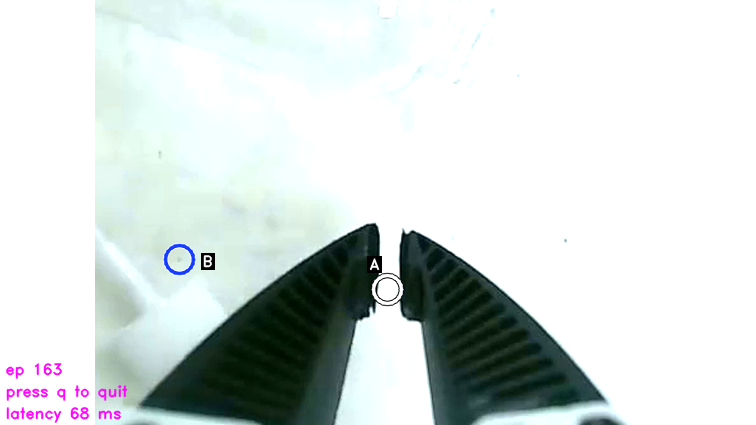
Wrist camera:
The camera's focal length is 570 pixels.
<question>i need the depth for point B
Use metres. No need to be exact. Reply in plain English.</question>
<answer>Roughly 0.15 m from the viewpoint.</answer>
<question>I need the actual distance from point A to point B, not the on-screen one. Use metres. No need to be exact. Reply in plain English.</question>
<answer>Around 0.05 m, point to point.</answer>
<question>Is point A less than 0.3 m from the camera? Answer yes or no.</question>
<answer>yes</answer>
